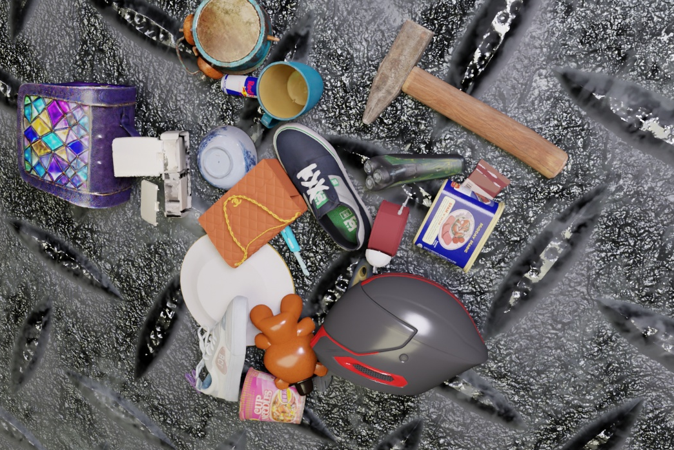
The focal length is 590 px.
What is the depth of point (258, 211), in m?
0.966
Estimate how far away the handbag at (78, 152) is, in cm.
103.6
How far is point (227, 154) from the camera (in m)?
0.984
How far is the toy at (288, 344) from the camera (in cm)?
103.7
